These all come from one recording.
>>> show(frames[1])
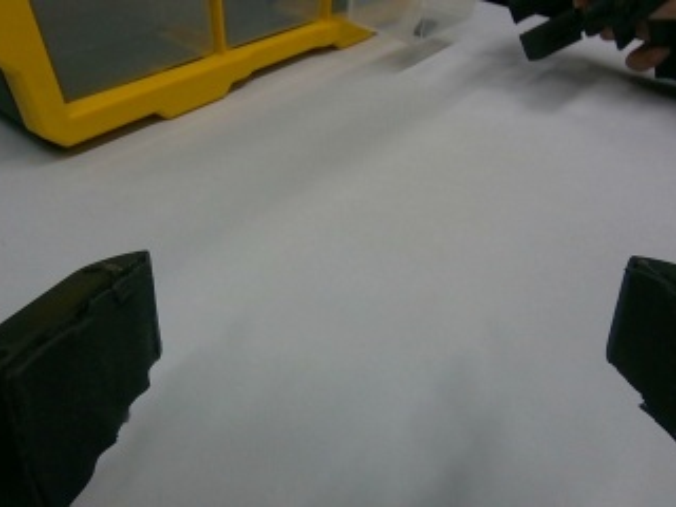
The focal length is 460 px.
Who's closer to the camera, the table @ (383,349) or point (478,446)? Should be point (478,446).
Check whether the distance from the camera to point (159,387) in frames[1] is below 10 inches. yes
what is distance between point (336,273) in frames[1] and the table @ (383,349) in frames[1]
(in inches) Around 1.7 inches.
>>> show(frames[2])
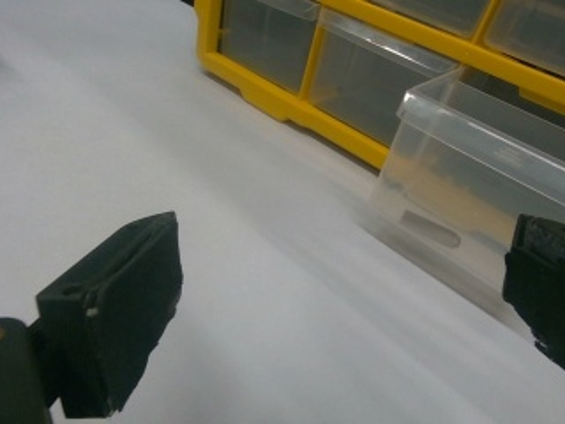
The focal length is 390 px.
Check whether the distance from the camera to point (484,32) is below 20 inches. yes
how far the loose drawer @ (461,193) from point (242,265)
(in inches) Around 4.9 inches, point to point.
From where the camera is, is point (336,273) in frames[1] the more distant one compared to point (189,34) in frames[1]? no
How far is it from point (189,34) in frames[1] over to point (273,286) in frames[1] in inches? Close to 7.7 inches.
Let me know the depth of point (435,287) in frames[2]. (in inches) Close to 9.2 inches.
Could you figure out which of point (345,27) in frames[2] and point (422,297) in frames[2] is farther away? Farther: point (345,27) in frames[2]
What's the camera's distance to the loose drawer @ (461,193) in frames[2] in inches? Approximately 7.9 inches.
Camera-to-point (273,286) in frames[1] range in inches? Point (273,286) in frames[1] sits about 7.9 inches away.
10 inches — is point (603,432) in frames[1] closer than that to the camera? yes
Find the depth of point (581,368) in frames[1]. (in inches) Somewhere near 7.1 inches.
